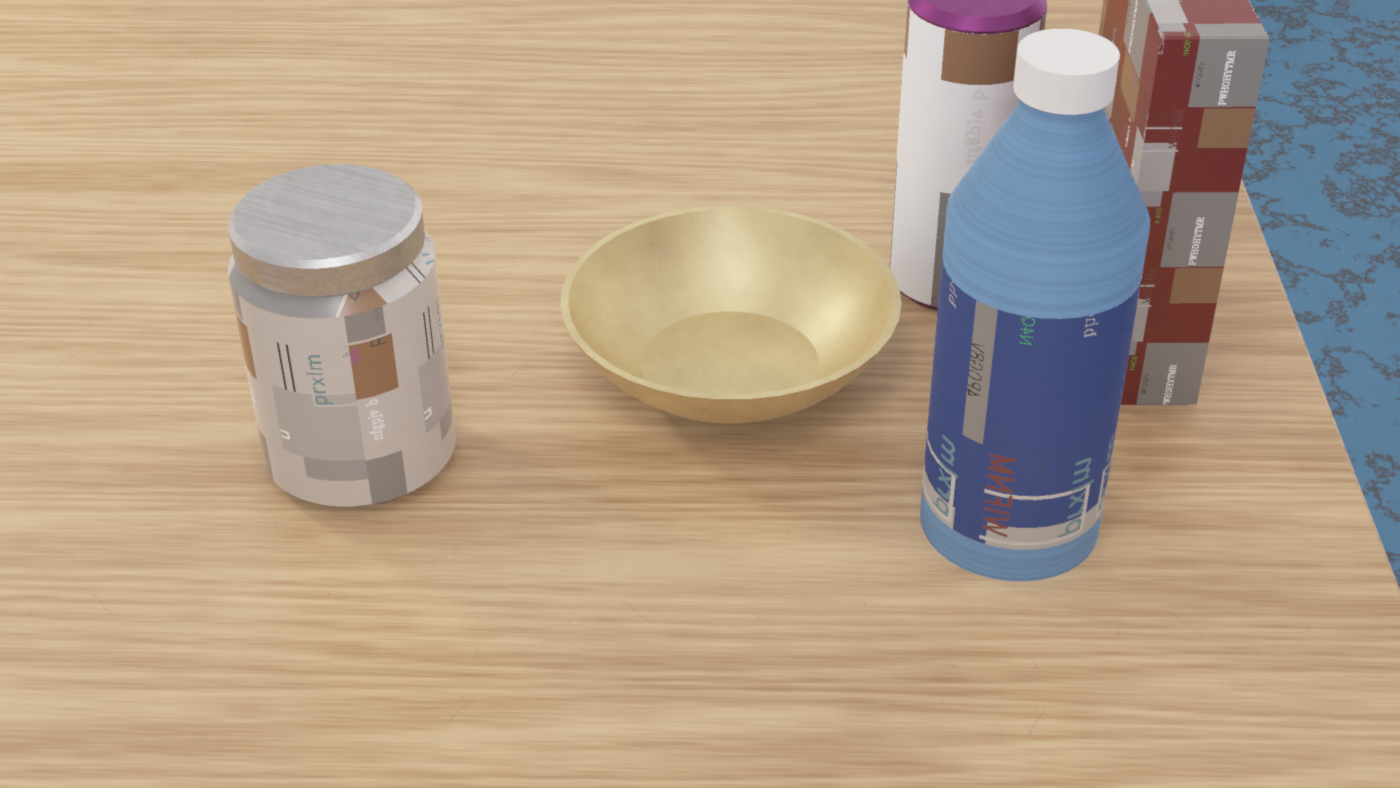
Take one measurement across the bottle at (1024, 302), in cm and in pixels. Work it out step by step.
Actual size: about 6.2 cm
Opposite edges: (939, 289), (1134, 320)
Apparent size = sqrt((1134 - 939)^2 + (320 - 289)^2) = 197 px
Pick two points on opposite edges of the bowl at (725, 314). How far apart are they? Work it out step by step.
Actual size: about 12.9 cm
Opposite edges: (562, 314), (899, 314)
Apparent size = 899 - 562 = 337 px
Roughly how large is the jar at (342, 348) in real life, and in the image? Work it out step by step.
Actual size: about 12.2 cm
Opposite edges: (319, 165), (362, 506)
Apparent size = sqrt((362 - 319)^2 + (506 - 165)^2) = 344 px
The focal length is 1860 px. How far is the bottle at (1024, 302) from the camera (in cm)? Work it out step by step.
Distance = focal length * actual size / apparent size = 1860 * 6.2 / 197 = 58.5 cm
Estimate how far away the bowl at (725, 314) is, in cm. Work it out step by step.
Distance = focal length * actual size / apparent size = 1860 * 12.9 / 337 = 71.2 cm
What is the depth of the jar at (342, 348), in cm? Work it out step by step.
Distance = focal length * actual size / apparent size = 1860 * 12.2 / 344 = 66.0 cm
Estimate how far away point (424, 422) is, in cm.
66.2
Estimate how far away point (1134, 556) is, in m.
0.652
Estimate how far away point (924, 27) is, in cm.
69.9
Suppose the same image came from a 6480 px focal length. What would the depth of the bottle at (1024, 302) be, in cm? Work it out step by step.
Distance = focal length * actual size / apparent size = 6480 * 6.2 / 197 = 203.9 cm
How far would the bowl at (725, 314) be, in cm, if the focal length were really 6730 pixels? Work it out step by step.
Distance = focal length * actual size / apparent size = 6730 * 12.9 / 337 = 257.6 cm
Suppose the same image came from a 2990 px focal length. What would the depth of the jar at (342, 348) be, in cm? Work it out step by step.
Distance = focal length * actual size / apparent size = 2990 * 12.2 / 344 = 106.0 cm
